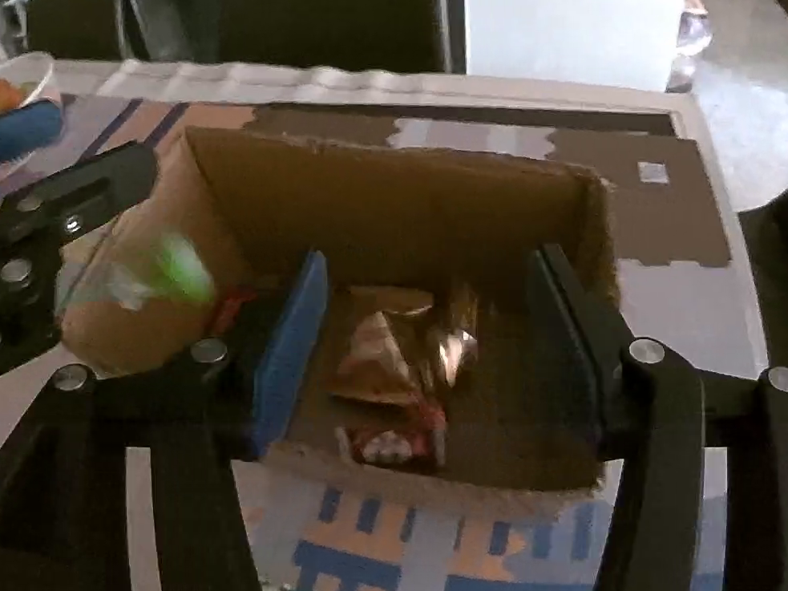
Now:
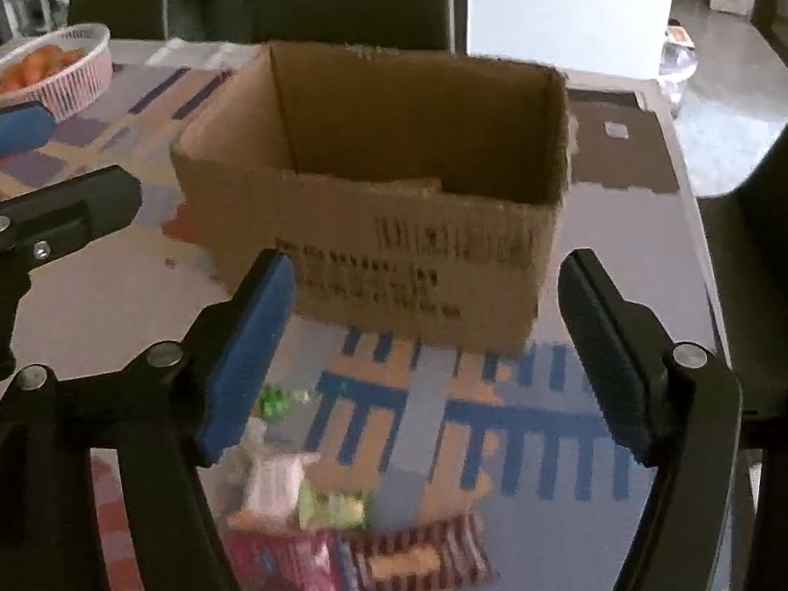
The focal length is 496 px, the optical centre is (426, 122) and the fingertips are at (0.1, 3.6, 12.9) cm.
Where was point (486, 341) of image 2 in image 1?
[495, 507]
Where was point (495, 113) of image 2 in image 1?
[509, 218]
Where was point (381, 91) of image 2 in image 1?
[347, 188]
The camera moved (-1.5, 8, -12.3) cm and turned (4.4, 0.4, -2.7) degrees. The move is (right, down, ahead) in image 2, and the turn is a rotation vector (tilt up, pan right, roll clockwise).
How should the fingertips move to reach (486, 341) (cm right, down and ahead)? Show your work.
In image 1: (495, 507)
Lens distortion: too large to triangulate
Depth ~ 30.4 cm
Right of the camera ~ 3.9 cm
Down from the camera ~ 14.5 cm
From the fingertips = (right, down, depth) - fingertips = (3.9, 14.5, 30.4) - (0.1, 3.6, 12.9) = (3.8, 10.9, 17.5) cm
Between the fingers? no
